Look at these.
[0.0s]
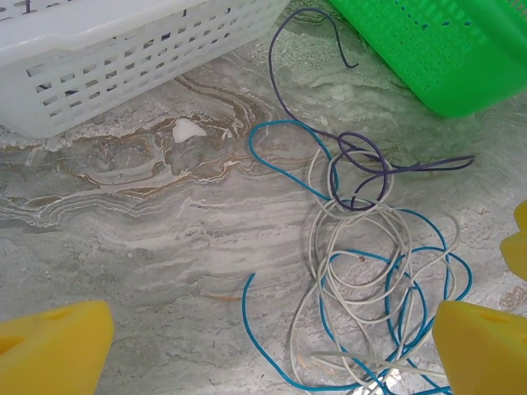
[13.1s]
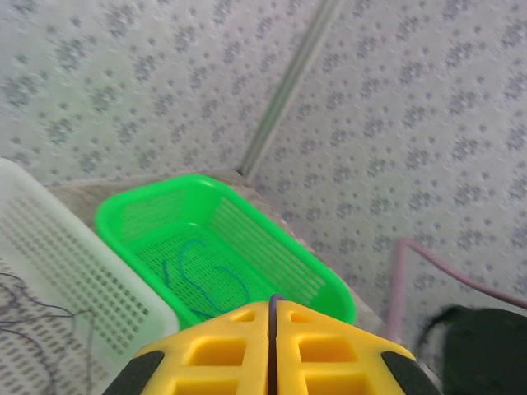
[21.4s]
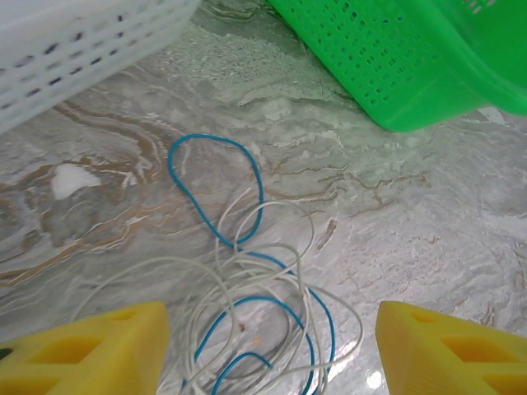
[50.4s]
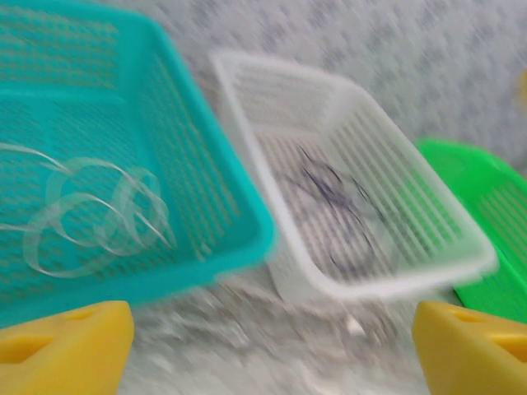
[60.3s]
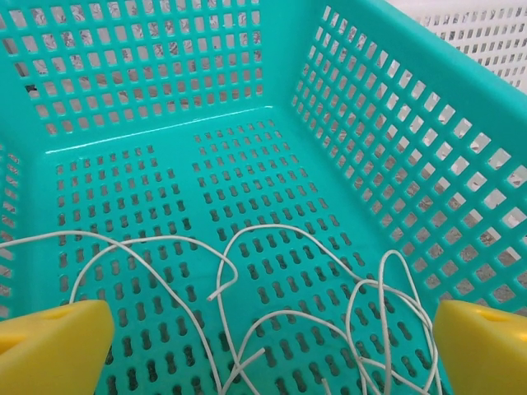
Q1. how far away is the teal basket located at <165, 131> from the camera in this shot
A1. 0.296 meters

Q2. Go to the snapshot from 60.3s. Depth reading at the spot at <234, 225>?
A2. 0.229 meters

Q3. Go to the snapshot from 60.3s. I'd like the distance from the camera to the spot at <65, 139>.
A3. 0.269 meters

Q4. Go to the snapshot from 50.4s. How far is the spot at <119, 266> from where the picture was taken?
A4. 0.282 meters

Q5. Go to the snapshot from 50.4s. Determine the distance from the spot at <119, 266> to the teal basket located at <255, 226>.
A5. 0.132 meters

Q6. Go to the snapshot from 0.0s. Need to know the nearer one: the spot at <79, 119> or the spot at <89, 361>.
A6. the spot at <89, 361>

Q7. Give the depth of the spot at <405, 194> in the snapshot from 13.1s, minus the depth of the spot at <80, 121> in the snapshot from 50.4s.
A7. 0.313 meters

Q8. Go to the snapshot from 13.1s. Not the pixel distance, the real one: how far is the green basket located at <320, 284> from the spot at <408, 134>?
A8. 0.361 meters

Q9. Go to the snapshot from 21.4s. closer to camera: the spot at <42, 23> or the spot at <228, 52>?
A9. the spot at <42, 23>

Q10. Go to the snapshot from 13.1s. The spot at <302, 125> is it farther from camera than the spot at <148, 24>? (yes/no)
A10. yes

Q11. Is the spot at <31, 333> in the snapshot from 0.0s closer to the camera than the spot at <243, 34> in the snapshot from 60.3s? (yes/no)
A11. yes

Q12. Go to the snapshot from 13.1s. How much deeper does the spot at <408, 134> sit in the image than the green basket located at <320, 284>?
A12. 0.111 meters

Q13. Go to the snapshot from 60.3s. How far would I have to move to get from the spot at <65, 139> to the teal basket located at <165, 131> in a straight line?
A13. 0.081 meters

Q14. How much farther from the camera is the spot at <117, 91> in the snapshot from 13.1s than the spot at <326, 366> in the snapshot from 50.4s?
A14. 0.244 meters

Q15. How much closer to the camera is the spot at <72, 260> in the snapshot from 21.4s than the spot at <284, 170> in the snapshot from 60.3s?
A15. 0.112 meters

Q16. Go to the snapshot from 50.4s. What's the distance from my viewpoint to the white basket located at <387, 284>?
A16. 0.254 meters

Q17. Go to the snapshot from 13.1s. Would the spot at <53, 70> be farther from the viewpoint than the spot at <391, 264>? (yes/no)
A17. no

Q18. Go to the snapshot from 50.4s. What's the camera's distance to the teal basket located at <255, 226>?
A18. 0.246 meters

